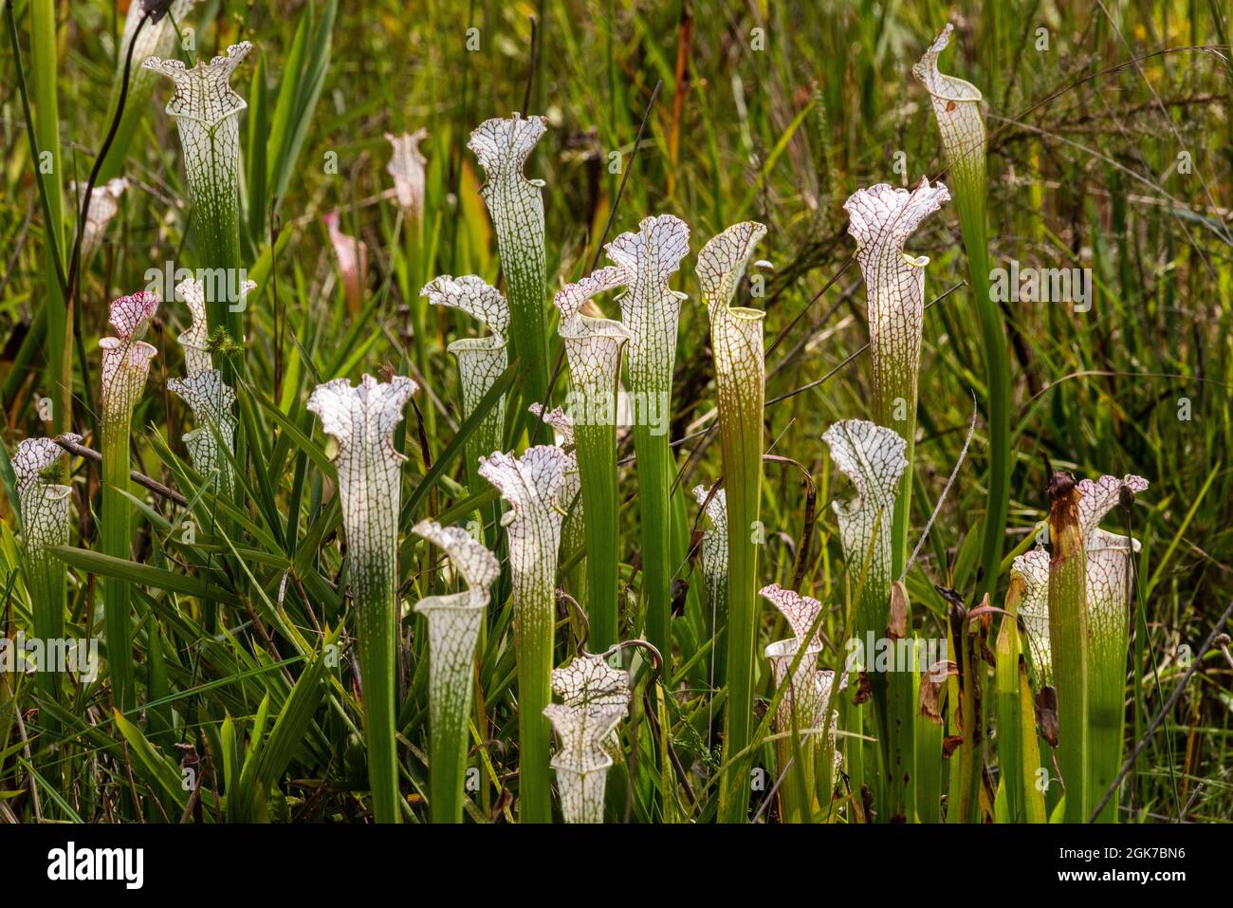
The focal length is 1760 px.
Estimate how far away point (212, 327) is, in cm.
162.6
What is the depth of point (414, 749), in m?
1.522
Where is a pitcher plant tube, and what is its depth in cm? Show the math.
Pixel: (736, 477)
Endpoints: (736, 226), (741, 818)
Apparent size = √((741 − 736)² + (818 − 226)²) = 592 px
True size ≈ 48.0 cm
Depth = focal length × true size ÷ apparent size = 1760 × 48.0 ÷ 592 = 142.7 cm
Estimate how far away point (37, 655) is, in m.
1.609
